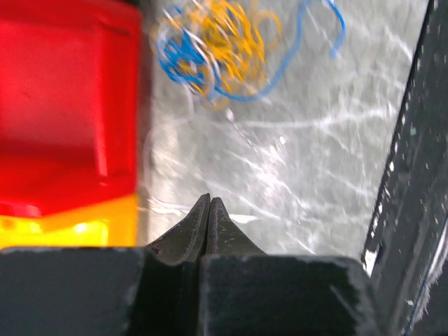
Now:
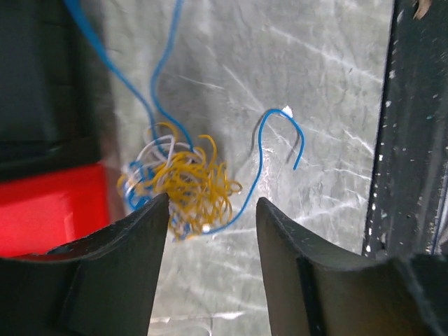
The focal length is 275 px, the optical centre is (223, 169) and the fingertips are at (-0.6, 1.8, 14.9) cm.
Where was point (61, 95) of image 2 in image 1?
out of view
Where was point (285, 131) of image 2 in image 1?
[323, 18]
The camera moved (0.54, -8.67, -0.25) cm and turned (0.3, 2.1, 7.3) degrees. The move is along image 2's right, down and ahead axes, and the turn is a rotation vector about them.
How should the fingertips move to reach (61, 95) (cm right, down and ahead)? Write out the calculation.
In image 1: out of view, so can't triangulate
Depth by eye ≈ 14.6 cm
Right of the camera = (x - centre x) · depth / focal length = (61 - 223) · 14.6 / 275 = -8.6 cm
Down from the camera = (y - centre y) · depth / focal length = (95 - 169) · 14.6 / 275 = -3.9 cm
From the fingertips = (right, down, depth) - fingertips = (-8.6, -3.9, 14.6) - (-0.6, 1.8, 14.9) = (-8.0, -5.7, -0.3) cm
Between the fingers? no
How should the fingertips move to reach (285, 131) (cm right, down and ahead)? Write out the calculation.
In image 1: (323, 18)
Lens distortion: small
With the camera's turn undone = (323, 18) rotated by (-0.3, -2.1, -7.3) degrees = (292, 11)
Shift in y = 11 - 131 = -120 px
Pixels from centre = 11 - 169 = -158 px
Depth = (focal length · move down - pixels from centre · move ahead) / shift = (275 · (-8.67) - (-158) · (-0.25)) / (-120) = (-2384.25 - 39.5) / (-120) = -2423.75 / (-120) = 20.2 cm
Right of the camera = (x - centre x) · depth / focal length = (285 - 223) · 20.2 / 275 = 4.6 cm
Down from the camera = (y - centre y) · depth / focal length = (131 - 169) · 20.2 / 275 = -2.8 cm
From the fingertips = (right, down, depth) - fingertips = (4.6, -2.8, 20.2) - (-0.6, 1.8, 14.9) = (5.2, -4.6, 5.3) cm
Between the fingers? no
